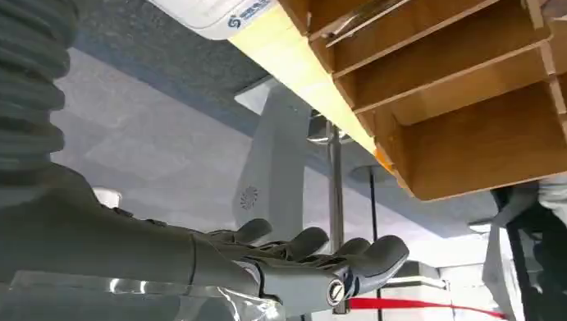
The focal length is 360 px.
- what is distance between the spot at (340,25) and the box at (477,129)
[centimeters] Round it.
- Approx. 12cm.
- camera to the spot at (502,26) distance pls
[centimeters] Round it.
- Approx. 16cm.
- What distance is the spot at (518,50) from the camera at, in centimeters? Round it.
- Approx. 16cm.
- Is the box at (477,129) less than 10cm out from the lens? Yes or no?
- No.
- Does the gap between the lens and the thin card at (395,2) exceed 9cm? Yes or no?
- Yes.
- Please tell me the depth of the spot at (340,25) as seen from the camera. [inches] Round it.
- Approx. 7in.
